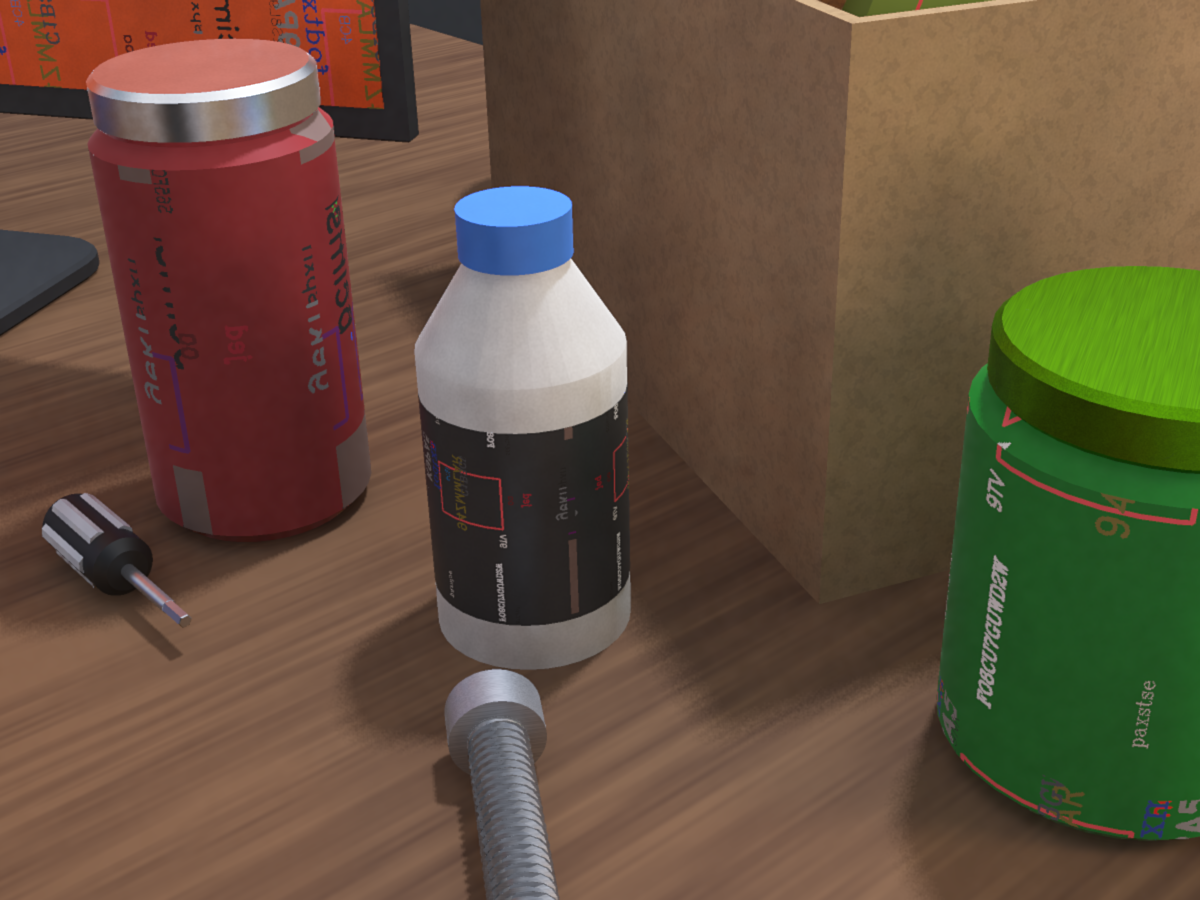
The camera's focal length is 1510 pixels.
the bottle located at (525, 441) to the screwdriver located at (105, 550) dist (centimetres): 14.5
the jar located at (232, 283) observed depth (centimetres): 43.6
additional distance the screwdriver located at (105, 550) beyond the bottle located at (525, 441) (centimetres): 6.1
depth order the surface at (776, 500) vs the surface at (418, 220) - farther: surface at (418, 220)
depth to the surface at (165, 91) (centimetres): 41.6
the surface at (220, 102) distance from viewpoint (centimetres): 41.4
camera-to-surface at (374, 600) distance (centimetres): 45.4
